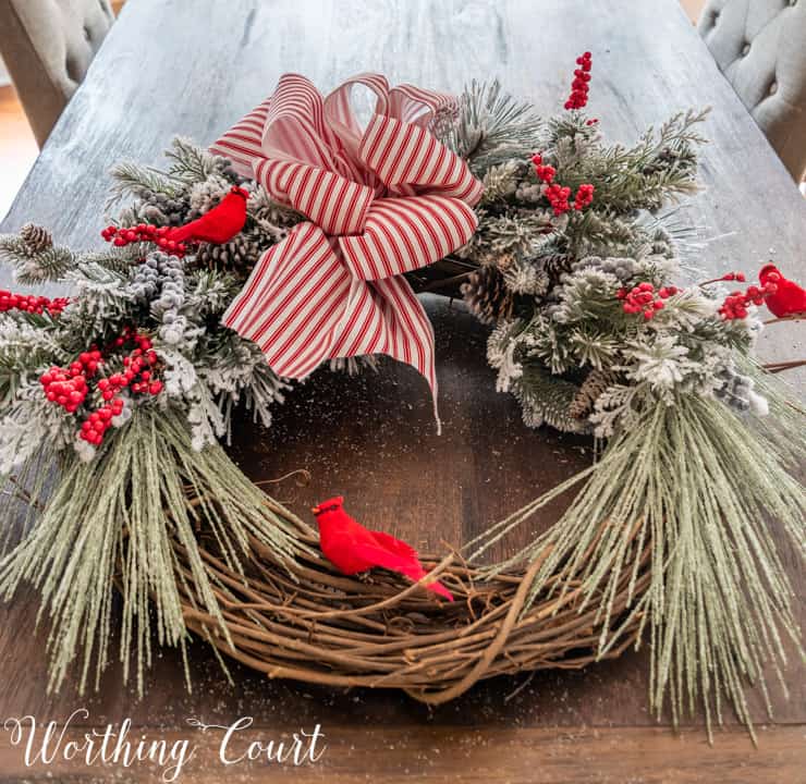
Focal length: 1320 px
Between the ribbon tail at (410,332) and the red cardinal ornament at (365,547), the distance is 0.23 m.
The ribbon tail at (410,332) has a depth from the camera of 1.23 m.
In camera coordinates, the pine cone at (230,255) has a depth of 1.26 m.
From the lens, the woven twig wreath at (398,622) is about 1.11 m away.
